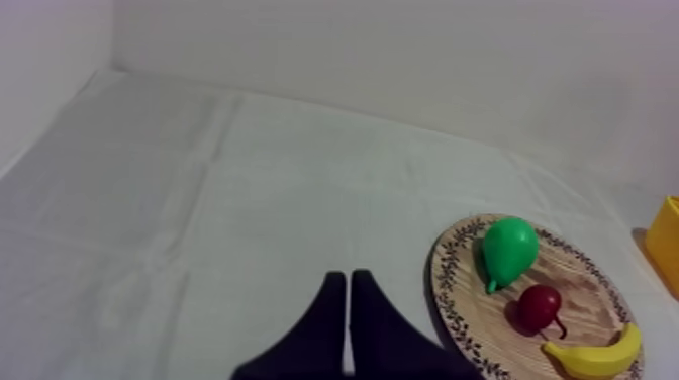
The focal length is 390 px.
Input: Point to a round wooden board, then give the depth in cm. Write "null" for anything that's not in the picture.
Output: (486,324), 36.3 cm
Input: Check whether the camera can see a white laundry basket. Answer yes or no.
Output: no
Input: Can the camera see the banana right now? Answer yes or no.
Output: yes
Input: Tell me how far it is between the spot at (127,155) and the green pear at (508,252). (Unit: cm)
Write "null" for anything that's not in the picture.
Output: 46.4 cm
Input: Please tell me the depth of the spot at (395,150) as seen from the camera. (Unit: cm)
Output: 61.8 cm
